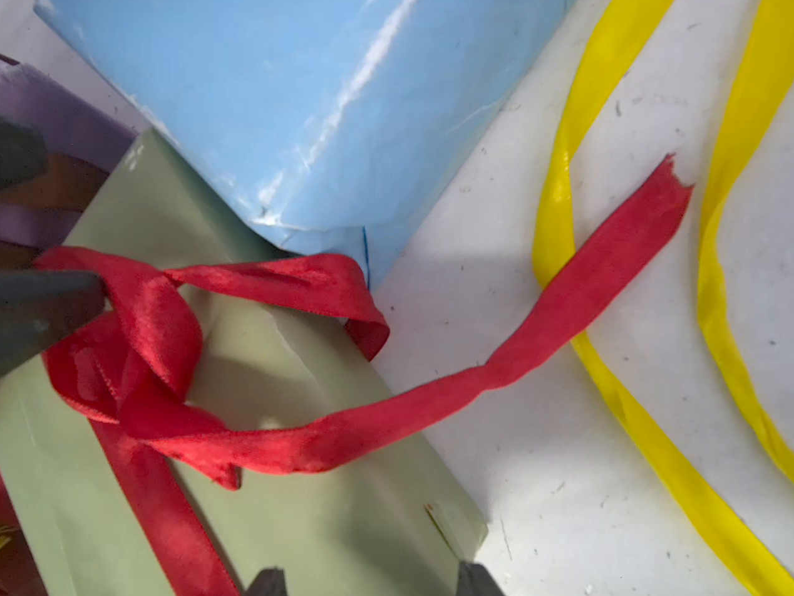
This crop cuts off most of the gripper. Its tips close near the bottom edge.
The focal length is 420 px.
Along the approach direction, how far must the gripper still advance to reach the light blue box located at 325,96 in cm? 5.3
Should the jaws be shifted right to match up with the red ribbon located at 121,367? No.
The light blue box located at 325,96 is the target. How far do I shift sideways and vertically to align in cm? left by 1.1 and up by 9.3
